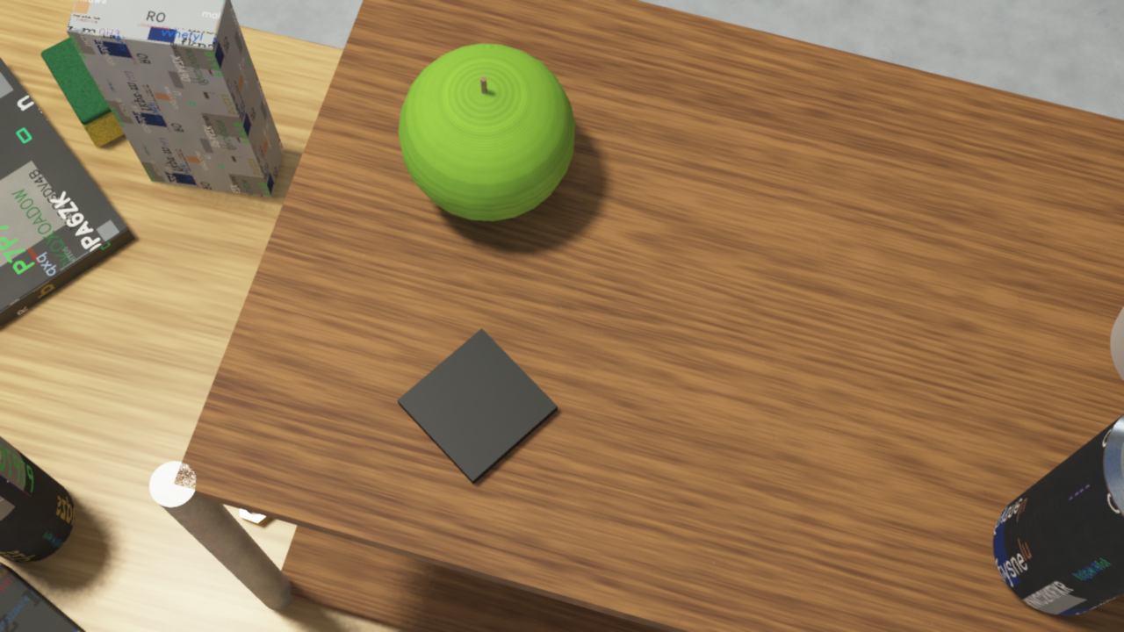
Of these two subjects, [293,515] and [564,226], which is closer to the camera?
[293,515]

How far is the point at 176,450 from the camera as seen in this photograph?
0.872 m

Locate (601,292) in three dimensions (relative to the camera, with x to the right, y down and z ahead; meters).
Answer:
(0.017, -0.010, 0.635)

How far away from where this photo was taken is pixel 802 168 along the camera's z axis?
0.659 meters

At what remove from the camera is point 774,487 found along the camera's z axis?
0.604m

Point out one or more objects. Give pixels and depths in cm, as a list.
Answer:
- tile (477, 405): 60.9 cm

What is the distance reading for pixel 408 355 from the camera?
623 millimetres

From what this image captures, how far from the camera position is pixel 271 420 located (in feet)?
2.006

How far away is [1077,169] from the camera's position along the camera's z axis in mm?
661

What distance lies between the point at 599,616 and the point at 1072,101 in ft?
4.132

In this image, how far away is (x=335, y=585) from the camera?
32.64 inches

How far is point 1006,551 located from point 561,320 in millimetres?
210

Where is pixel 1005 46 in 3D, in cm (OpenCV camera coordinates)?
(57.5, -34.9, 184.6)

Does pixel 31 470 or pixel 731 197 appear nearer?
pixel 731 197

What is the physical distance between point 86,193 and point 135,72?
145 mm

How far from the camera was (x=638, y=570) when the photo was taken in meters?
0.590

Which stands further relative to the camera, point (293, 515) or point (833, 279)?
point (833, 279)

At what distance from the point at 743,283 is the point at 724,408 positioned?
60 mm
